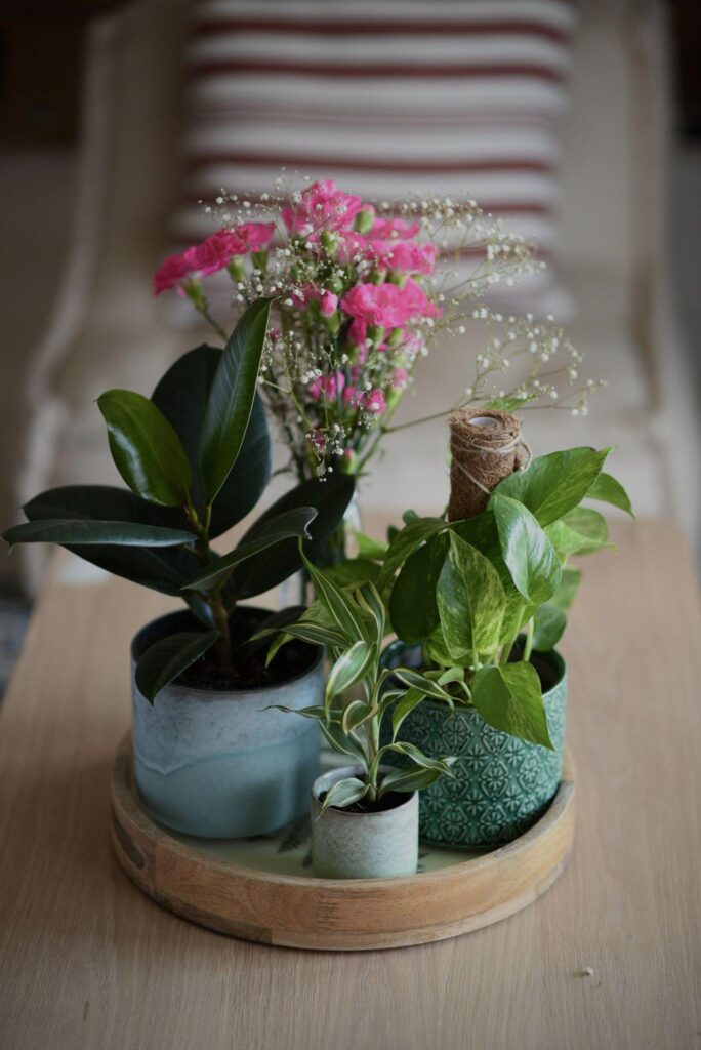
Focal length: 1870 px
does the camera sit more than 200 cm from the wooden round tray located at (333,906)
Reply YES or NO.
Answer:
NO.
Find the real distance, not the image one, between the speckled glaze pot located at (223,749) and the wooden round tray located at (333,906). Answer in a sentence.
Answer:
In the real scene, the speckled glaze pot located at (223,749) and the wooden round tray located at (333,906) are separated by 14 cm, point to point.
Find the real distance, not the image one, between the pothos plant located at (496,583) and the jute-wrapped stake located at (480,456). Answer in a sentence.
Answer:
The actual distance between the pothos plant located at (496,583) and the jute-wrapped stake located at (480,456) is close to 10 cm.
